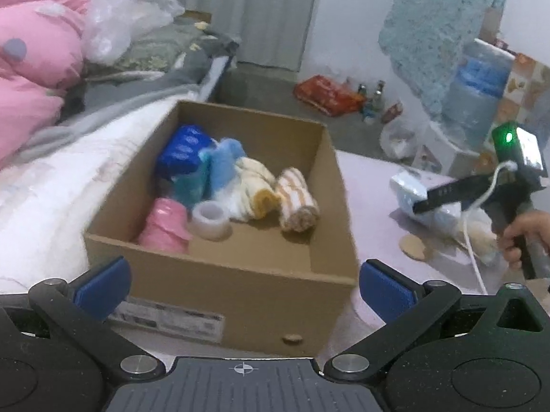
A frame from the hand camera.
Query: From the camera's point of view, does the cardboard box seen at x=263, y=289 need to move closer or farther to get to the tape roll?
a: closer
b: farther
Result: b
Query: Is the cardboard box seen at x=263, y=289 too wide relative to a 500 mm gripper opening?
a: Yes
b: No
Result: b
